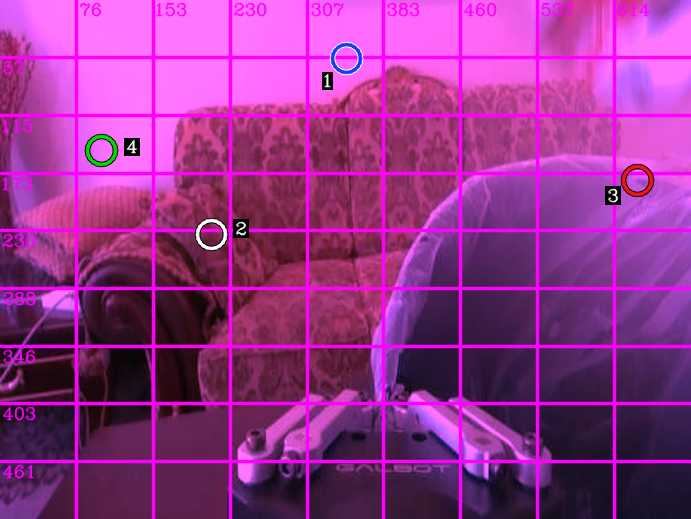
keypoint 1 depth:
205 centimetres
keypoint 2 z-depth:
143 centimetres
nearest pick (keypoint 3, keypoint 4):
keypoint 3
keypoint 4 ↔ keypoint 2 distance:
101 centimetres
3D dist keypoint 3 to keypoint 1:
195 centimetres
